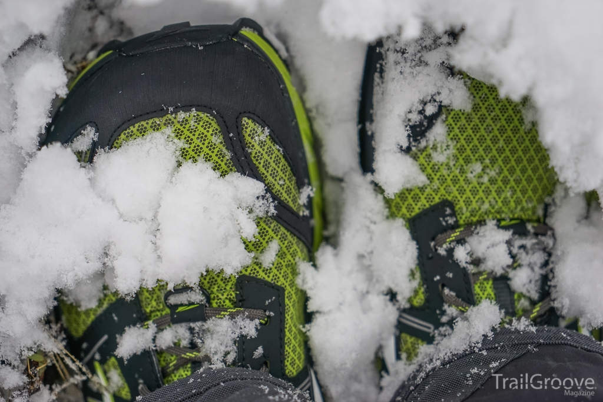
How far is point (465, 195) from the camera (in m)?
0.34
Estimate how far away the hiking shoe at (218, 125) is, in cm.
32.5
